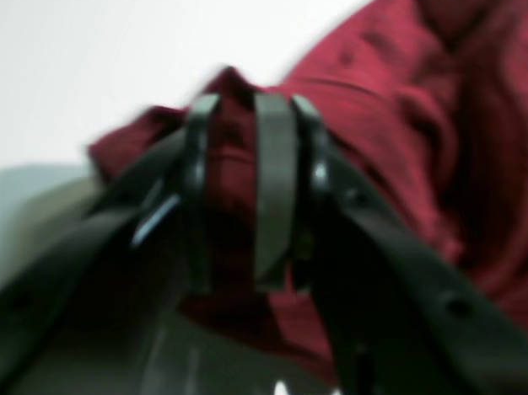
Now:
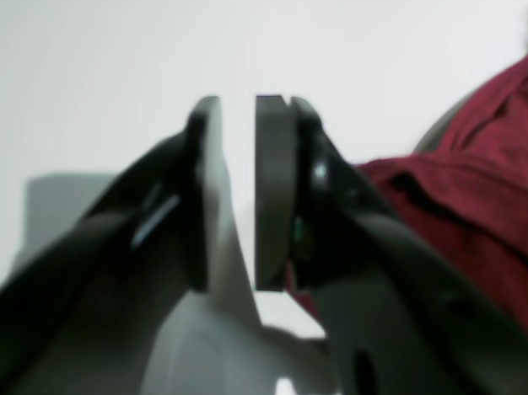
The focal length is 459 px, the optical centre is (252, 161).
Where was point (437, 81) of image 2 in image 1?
[278, 28]
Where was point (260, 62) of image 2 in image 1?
[81, 25]
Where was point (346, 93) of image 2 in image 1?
[179, 51]
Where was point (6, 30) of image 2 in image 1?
out of view
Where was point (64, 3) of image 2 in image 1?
out of view
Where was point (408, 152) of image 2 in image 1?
hidden
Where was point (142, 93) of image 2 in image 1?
out of view
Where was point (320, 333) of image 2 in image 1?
hidden
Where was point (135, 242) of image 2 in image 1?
on the gripper
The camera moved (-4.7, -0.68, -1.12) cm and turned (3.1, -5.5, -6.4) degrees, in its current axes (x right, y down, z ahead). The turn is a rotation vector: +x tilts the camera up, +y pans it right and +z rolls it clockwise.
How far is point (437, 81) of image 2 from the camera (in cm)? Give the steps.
Match in image 1: (278, 28)
Lens distortion: small
Without the rotation = (278, 28) rotated by (-3.1, 5.5, 6.4) degrees = (335, 59)
Disparity in x = 335 − 437 = -102 px
Pixels from centre = 335 − 252 = 83 px
Depth = (focal length × move right − pixels from centre × move ahead) ÷ disparity = (459 × (-4.7) − 83 × (-1.12)) ÷ (-102) = (-2157.3 − (-92.96)) ÷ (-102) = -2064.34 ÷ (-102) = 20.2 cm
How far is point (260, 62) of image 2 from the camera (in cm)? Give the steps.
Match in image 1: (81, 25)
Lens distortion: small
Without the rotation = (81, 25) rotated by (-3.1, 5.5, 6.4) degrees = (146, 40)
Disparity in x = 146 − 260 = -114 px
Pixels from centre = 146 − 252 = -106 px
Depth = (focal length × move right − pixels from centre × move ahead) ÷ disparity = (459 × (-4.7) − (-106) × (-1.12)) ÷ (-114) = (-2157.3 − 118.72) ÷ (-114) = -2276.02 ÷ (-114) = 20.0 cm
